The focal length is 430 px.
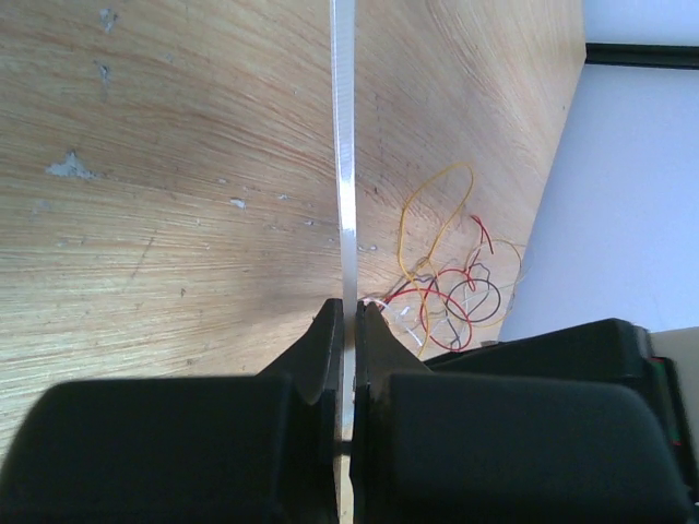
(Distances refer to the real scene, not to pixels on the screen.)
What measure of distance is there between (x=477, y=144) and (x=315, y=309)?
0.848 ft

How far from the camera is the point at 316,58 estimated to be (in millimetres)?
193

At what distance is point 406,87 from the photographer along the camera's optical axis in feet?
0.887

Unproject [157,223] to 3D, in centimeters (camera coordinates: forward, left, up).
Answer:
(15.1, 6.8, 1.4)

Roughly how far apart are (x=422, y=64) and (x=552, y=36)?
36.3 cm

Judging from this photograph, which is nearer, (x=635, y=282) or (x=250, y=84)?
(x=250, y=84)

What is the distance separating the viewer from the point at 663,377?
0.511 feet

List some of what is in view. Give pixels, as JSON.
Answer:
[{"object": "strap", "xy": [345, 164]}]

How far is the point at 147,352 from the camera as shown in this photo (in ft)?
0.534

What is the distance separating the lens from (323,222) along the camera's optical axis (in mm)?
237

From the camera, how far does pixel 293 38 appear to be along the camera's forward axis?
179 mm

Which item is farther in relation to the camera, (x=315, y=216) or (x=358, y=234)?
(x=358, y=234)

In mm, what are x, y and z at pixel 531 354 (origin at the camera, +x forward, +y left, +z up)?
(175, -74, -37)

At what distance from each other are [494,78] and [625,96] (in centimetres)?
57.0

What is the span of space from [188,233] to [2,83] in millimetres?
71

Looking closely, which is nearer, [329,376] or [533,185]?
[329,376]

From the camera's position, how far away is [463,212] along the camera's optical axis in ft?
1.428

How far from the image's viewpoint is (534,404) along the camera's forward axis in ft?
0.107
